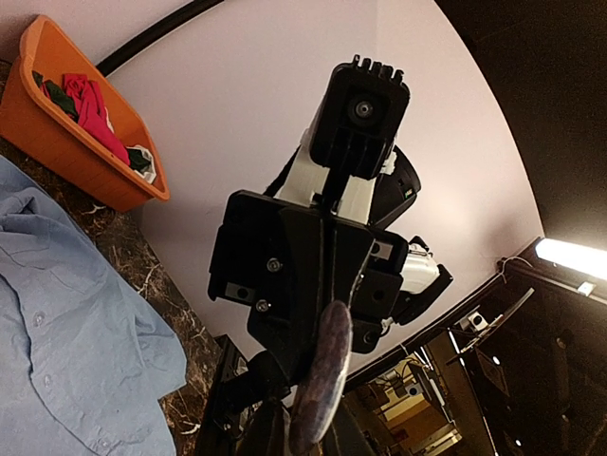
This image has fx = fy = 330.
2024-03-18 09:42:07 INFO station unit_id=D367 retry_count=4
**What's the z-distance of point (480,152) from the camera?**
Roughly 74.6 centimetres.

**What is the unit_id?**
D367

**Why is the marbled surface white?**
It isn't white; it's dark brown.

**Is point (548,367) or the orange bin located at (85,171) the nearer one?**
The orange bin located at (85,171).

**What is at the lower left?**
Shirt

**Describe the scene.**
A black and white robot arm or gripper fills the middle of the view in front of a pale wall or panel. On the left, a blue button-up garment lies on a dark marbled surface beside a container holding colourful cloth. The ceiling is dark, with a bright light at the right.

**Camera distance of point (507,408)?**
Roughly 380.6 centimetres.

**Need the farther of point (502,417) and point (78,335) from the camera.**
Point (502,417).

